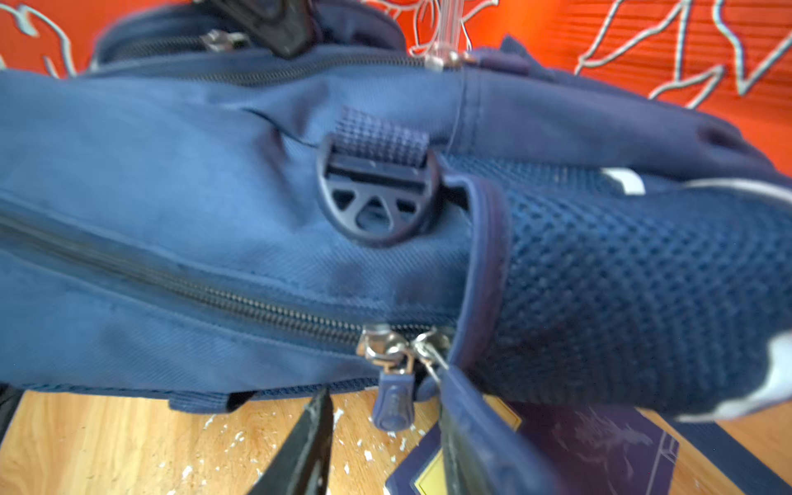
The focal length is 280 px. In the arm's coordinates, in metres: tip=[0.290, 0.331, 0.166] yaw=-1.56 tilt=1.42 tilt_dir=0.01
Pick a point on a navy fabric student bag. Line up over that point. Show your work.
Navy fabric student bag: pixel (284, 217)
Where the gripper would land: (383, 396)
Error right in the image: about -0.031 m
Error up in the image: about 0.027 m
Image right, in the arm's axes = (cos(yaw), sin(yaw)) = (cos(-1.56), sin(-1.56)) = (0.011, -1.000)
Image up, in the arm's axes = (-sin(yaw), cos(yaw)) = (1.000, 0.011)
Move = error right * image right + error up * image up = -0.031 * (0.011, -1.000) + 0.027 * (1.000, 0.011) = (0.027, 0.031) m
Goal = tip + move = (0.290, 0.331) + (0.027, 0.031) = (0.317, 0.362) m
Distance to move = sqrt(0.027^2 + 0.031^2) = 0.041 m
Lined up already (within 0.02 m)? 0.041 >= 0.02, so no
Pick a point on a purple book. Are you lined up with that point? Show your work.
Purple book: pixel (611, 454)
Where the gripper would land: (383, 396)
Error right in the image: about 0.166 m
Error up in the image: about 0.029 m (measured parallel to the ground, though from here the point appears below the landing spot)
Image right, in the arm's axes = (cos(yaw), sin(yaw)) = (cos(-1.56), sin(-1.56)) = (0.011, -1.000)
Image up, in the arm's axes = (-sin(yaw), cos(yaw)) = (1.000, 0.011)
Move = error right * image right + error up * image up = 0.166 * (0.011, -1.000) + 0.029 * (1.000, 0.011) = (0.031, -0.166) m
Goal = tip + move = (0.290, 0.331) + (0.031, -0.166) = (0.321, 0.165) m
Distance to move = sqrt(0.031^2 + (-0.166)^2) = 0.169 m
Lined up (within 0.02 m)? 0.169 >= 0.02, so no
